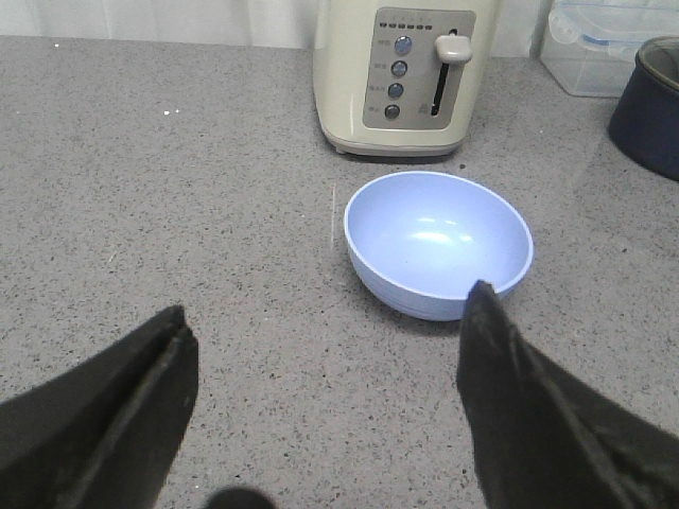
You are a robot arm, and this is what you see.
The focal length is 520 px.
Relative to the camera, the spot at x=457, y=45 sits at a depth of 42 cm.
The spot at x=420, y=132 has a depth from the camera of 49 cm.
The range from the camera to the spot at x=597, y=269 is 43 cm.
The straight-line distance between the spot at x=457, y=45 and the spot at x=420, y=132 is 9 cm.
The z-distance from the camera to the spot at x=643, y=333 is 38 cm.
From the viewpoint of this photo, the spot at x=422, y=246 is 42 cm away.
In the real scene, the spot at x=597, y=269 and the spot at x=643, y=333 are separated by 6 cm, point to point.
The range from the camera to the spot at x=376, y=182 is 40 cm.
